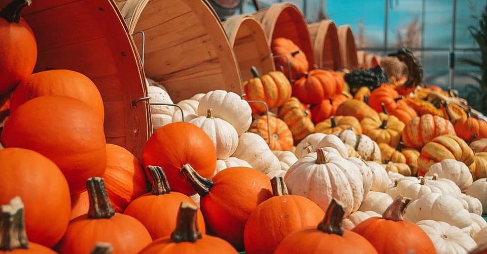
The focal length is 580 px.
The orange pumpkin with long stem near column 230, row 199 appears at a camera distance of 835mm.
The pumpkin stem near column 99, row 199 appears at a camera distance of 695mm.
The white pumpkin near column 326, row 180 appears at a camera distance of 893mm.
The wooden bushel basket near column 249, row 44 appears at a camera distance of 1777mm.
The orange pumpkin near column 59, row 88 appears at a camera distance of 805mm.
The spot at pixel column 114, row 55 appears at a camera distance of 957mm.
